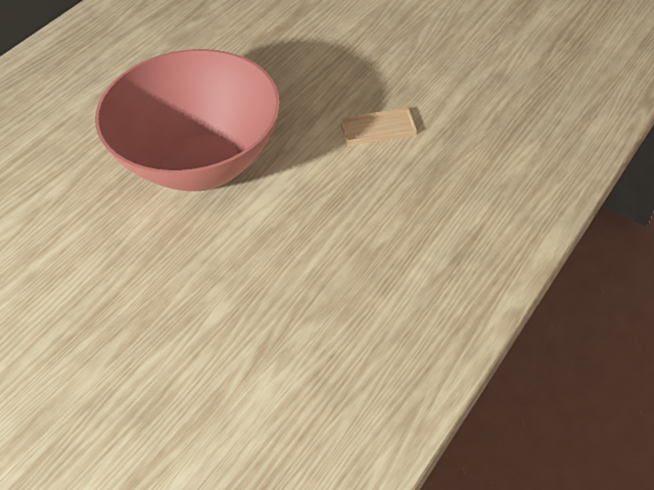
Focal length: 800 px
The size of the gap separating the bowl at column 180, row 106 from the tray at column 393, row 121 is 0.110 metres.
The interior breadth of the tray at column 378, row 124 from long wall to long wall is 0.042 metres.
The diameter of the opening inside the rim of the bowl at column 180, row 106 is 0.215 metres.
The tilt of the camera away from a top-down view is 39°.
